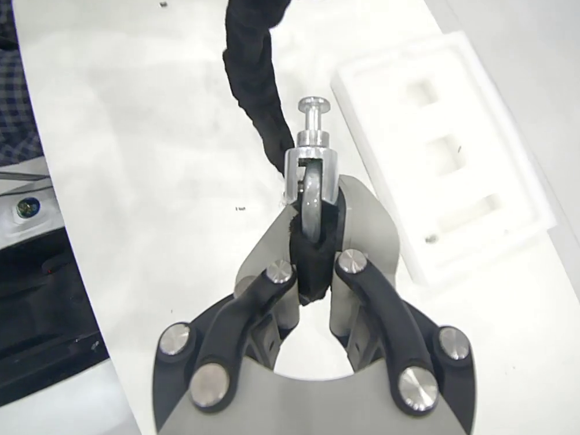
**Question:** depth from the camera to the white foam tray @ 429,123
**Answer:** 37.7 centimetres

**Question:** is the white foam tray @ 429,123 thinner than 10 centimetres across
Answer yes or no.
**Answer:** no

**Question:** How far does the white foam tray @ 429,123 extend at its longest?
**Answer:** 31.6 centimetres

